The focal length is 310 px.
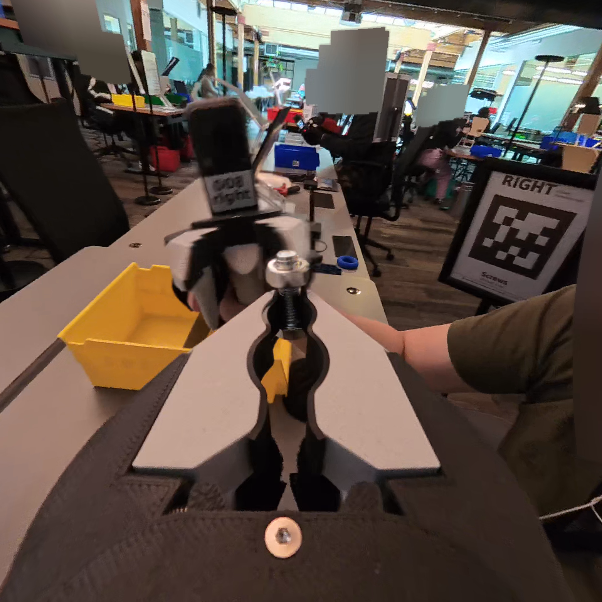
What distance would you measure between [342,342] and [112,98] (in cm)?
478.0

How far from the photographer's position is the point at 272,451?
387 millimetres

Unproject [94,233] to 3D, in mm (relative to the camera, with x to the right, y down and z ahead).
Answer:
(-677, -218, 1013)

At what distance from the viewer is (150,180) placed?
12.880 ft

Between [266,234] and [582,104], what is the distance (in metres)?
6.01

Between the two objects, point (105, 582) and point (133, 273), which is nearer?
point (105, 582)

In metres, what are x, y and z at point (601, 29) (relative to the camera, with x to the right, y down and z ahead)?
(4.614, -4.145, 5.203)

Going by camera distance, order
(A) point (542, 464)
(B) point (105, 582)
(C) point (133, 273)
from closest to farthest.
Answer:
(B) point (105, 582)
(A) point (542, 464)
(C) point (133, 273)

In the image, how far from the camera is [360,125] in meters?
1.90

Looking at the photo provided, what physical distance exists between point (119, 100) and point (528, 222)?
450.8 centimetres

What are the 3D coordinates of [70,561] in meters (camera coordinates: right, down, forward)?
(-0.038, 0.043, 0.047)

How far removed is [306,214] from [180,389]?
132.8 centimetres

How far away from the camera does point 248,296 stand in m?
0.23

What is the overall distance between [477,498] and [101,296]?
1.692 ft

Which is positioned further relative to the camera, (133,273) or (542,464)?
(133,273)

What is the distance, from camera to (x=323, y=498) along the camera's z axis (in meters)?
0.33

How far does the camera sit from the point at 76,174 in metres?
0.99

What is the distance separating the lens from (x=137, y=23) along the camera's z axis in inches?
201.26

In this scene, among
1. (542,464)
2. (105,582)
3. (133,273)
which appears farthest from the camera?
(133,273)

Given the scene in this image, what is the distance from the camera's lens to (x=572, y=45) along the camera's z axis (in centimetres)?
536.4

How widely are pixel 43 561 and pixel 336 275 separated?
2.651 feet

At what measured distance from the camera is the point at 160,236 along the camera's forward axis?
3.185ft
